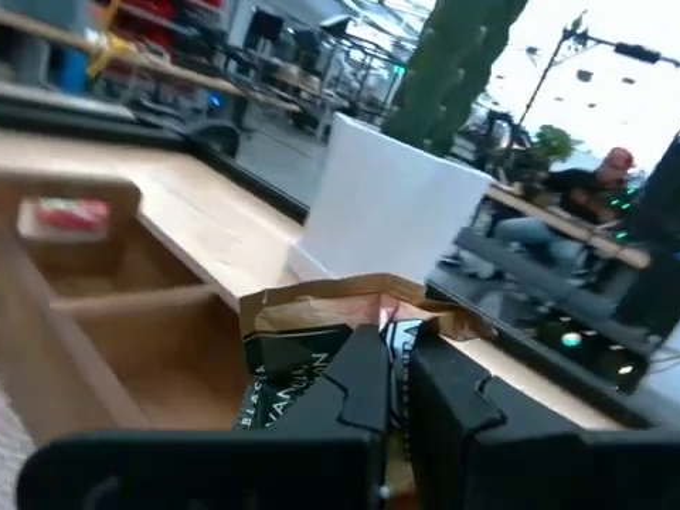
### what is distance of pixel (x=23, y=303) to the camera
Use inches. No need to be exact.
7 inches or so.

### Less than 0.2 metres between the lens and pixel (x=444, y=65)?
No

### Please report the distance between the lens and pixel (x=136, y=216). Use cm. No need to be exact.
It's about 25 centimetres away.

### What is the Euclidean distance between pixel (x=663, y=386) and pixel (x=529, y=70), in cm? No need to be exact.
That's roughly 214 centimetres.

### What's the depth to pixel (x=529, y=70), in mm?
The camera is 3083 millimetres from pixel (x=529, y=70).

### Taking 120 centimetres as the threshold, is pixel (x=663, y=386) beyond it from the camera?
Yes

